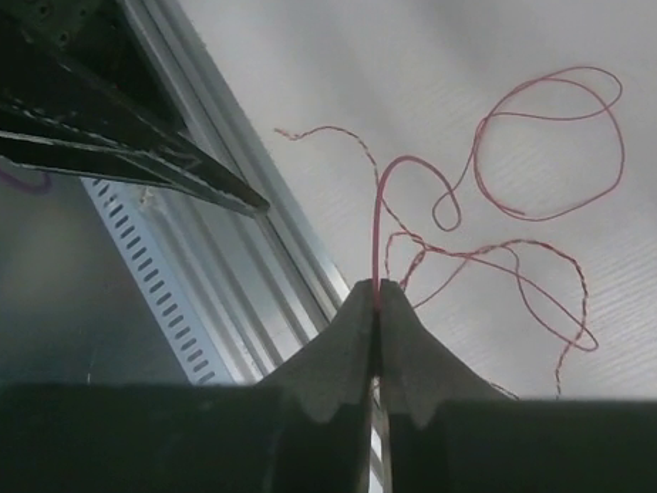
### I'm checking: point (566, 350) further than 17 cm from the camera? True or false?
true

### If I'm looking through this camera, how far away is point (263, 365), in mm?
Roughly 451 mm.

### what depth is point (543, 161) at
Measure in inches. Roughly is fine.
Close to 14 in.

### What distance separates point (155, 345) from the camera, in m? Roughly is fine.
That's 0.49 m.

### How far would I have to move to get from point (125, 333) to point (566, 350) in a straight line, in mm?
About 368 mm.

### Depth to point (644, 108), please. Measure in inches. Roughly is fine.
Somewhere near 13 in.

